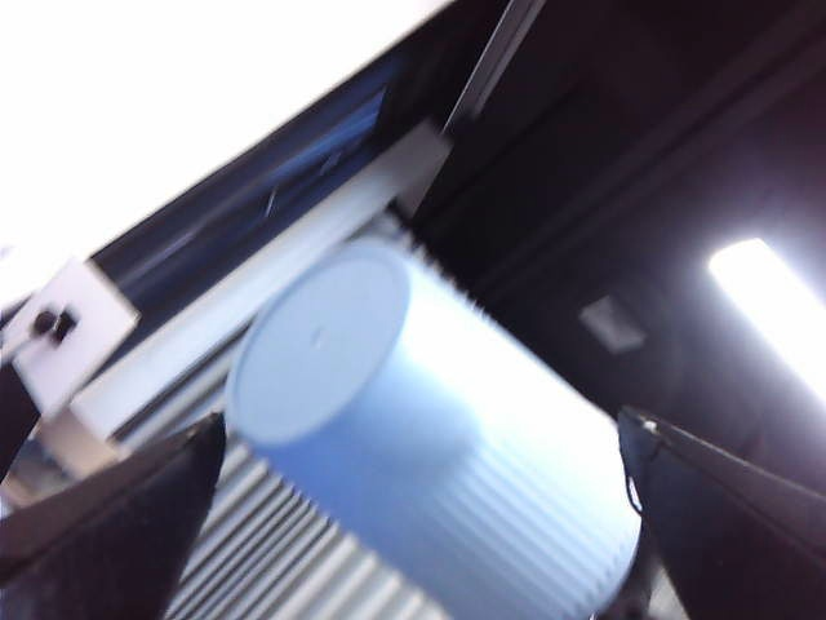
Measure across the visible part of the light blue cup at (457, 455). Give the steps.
True size ≈ 13.1 cm
Opposite edges: (271, 302), (617, 587)
Size in the image = √((617 - 271)² + (587 - 302)²) = 448 px
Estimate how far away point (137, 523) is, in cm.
9.5
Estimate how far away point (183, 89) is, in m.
1.00
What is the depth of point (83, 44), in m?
0.80
